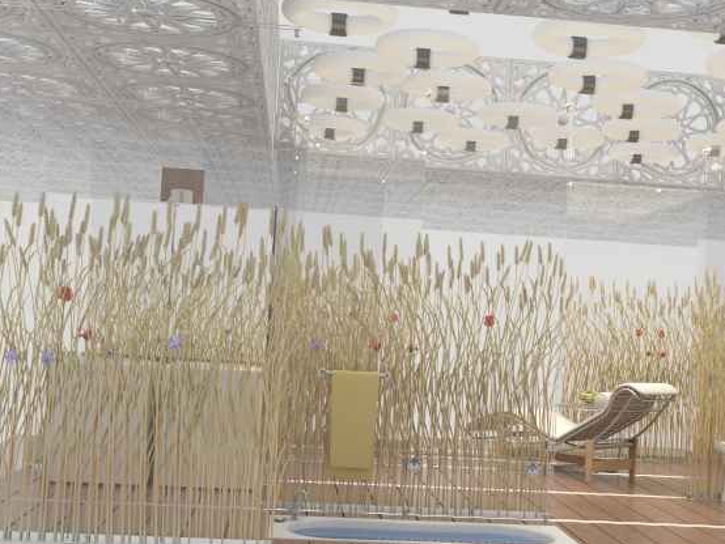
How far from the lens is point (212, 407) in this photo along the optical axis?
18.8 ft

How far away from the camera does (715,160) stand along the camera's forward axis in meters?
8.50

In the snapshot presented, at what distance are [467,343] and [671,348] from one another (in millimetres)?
4539

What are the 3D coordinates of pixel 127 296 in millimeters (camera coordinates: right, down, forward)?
(-1143, 120, 5722)

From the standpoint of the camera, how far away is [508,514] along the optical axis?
7.05 m

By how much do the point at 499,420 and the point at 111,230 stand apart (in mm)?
2694

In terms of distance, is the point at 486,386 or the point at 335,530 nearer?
the point at 335,530

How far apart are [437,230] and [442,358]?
2.57 ft

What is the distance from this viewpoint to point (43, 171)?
5.72 metres

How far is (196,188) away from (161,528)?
1.67 metres

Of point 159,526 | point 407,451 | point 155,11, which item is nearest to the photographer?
point 159,526

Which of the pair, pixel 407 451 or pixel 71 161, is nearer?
pixel 71 161

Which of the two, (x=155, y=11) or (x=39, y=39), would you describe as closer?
(x=39, y=39)

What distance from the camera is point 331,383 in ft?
22.7

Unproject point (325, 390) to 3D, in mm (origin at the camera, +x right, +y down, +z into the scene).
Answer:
(-224, 716, 7011)

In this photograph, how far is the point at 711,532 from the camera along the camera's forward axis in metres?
6.92

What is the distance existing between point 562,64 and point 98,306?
408 centimetres

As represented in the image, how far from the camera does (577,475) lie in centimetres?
945

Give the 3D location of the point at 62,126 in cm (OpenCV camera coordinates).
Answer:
(-145, -71, 574)

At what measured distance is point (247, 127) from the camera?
19.0 feet

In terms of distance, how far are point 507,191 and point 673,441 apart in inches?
190

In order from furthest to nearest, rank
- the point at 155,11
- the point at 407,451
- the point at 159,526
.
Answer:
the point at 407,451, the point at 155,11, the point at 159,526

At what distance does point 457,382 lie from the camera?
706 centimetres
